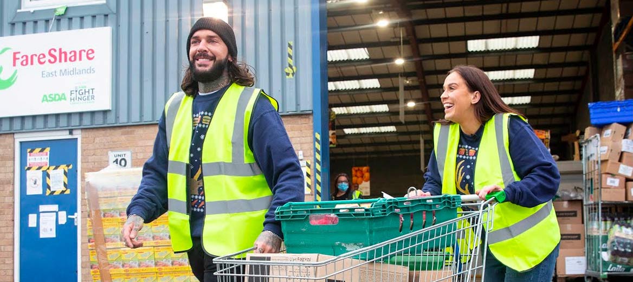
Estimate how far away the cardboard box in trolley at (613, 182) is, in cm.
1032.8
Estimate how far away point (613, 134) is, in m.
10.27
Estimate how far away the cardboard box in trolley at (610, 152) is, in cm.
1028.1
